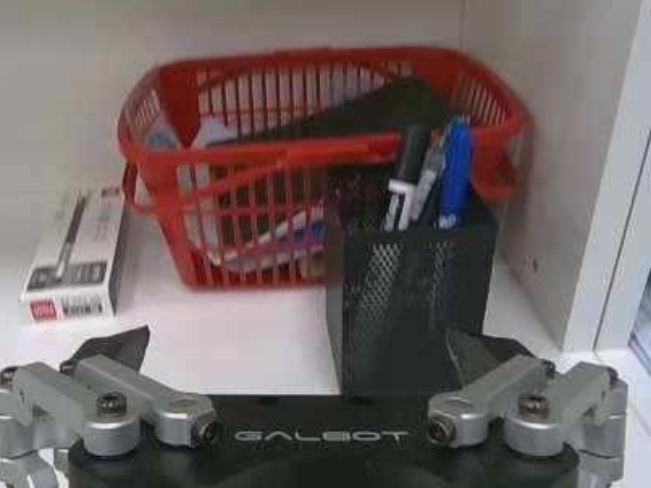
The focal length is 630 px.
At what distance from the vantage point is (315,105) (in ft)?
1.70

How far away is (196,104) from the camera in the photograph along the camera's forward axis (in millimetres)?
499

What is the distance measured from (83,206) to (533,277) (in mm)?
332

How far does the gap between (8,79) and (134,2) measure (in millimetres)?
127

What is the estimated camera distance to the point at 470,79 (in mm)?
468

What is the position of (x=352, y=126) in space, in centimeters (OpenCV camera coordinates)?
(2.0, -8.9, 47.6)

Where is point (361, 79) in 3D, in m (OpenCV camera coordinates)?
(0.029, -0.135, 0.514)

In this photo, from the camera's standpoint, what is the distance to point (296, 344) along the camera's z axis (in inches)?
15.25

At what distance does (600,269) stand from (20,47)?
0.45m

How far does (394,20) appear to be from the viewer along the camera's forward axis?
50.1 centimetres

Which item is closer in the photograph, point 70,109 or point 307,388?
point 307,388

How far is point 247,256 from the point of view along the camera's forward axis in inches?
16.17

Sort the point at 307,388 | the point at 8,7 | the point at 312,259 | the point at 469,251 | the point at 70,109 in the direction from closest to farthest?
the point at 469,251 → the point at 307,388 → the point at 312,259 → the point at 8,7 → the point at 70,109

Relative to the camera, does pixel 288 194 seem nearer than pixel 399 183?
No

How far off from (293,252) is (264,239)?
23 millimetres

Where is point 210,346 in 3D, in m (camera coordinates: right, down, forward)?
(-0.070, 0.062, 0.386)

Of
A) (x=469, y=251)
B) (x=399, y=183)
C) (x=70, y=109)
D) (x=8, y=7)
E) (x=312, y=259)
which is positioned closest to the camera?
(x=469, y=251)

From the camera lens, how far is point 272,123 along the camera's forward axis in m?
0.52

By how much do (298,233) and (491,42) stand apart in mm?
197

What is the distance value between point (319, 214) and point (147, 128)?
147 mm

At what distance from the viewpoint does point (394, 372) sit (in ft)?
1.11

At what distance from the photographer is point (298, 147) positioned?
1.142 ft

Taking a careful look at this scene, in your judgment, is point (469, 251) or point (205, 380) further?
point (205, 380)
